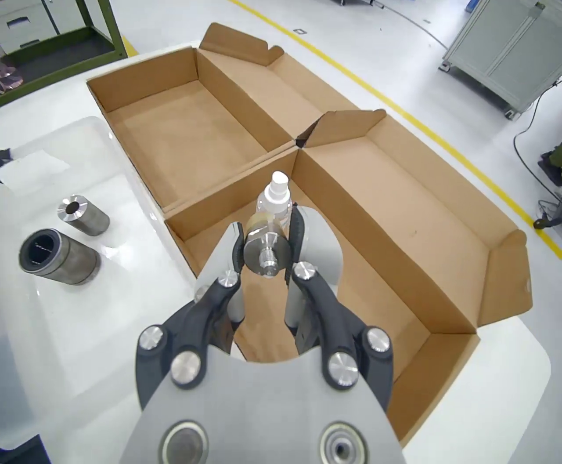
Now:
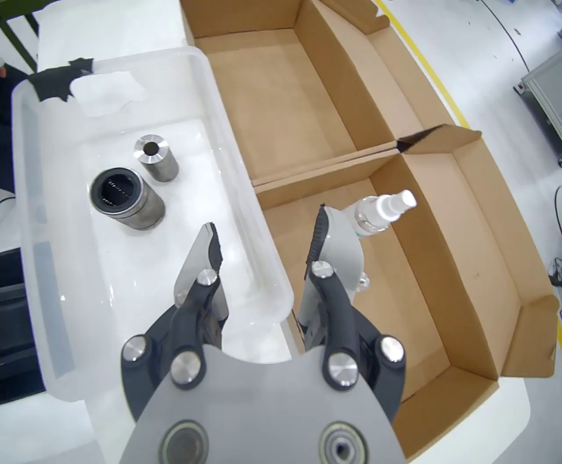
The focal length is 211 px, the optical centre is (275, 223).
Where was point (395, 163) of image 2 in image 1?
[301, 159]
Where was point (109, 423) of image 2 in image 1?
out of view
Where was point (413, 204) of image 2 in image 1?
[284, 180]
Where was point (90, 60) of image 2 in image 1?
[8, 150]
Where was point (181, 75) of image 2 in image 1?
[91, 141]
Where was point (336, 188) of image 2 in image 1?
hidden
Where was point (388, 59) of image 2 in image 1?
[290, 80]
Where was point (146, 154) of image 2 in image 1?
[68, 213]
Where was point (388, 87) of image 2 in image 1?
[291, 100]
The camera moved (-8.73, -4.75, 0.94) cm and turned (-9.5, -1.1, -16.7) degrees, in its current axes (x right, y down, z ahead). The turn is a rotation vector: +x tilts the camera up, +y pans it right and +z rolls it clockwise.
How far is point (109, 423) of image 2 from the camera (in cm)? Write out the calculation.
Match in image 1: out of view, so can't triangulate
Depth by eye ≈ 20.7 cm
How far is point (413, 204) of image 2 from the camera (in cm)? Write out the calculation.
Match in image 1: (284, 180)
Lens distortion: small
Without the rotation = (284, 180) rotated by (9.5, 1.1, 16.7) degrees = (306, 148)
Parallax in x = 306 - 413 = -107 px
Pixels from centre = 306 - 275 = 31 px
Depth = (focal length * move right - pixels from centre * move ahead) / parallax = (211 * (-8.73) - 31 * 0.94) / (-107) = (-1842.03 - 29.14) / (-107) = -1871.17 / (-107) = 17.5 cm
